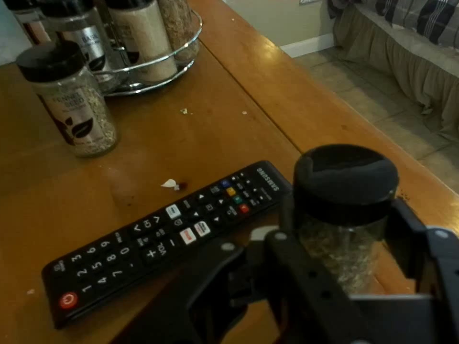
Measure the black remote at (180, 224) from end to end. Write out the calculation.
Real size ≈ 16.2 cm
Endpoints: (48, 299), (276, 170)
Size in pixels = √((276 − 48)² + (299 − 170)²) = 262 px
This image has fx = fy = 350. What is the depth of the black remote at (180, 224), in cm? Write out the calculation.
Depth = focal length × real size ÷ size in pixels = 350 × 16.2 ÷ 262 = 21.6 cm
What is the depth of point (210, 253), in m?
0.11
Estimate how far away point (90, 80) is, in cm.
28.0
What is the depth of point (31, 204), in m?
0.27
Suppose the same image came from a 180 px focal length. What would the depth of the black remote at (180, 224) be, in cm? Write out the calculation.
Depth = focal length × real size ÷ size in pixels = 180 × 16.2 ÷ 262 = 11.1 cm
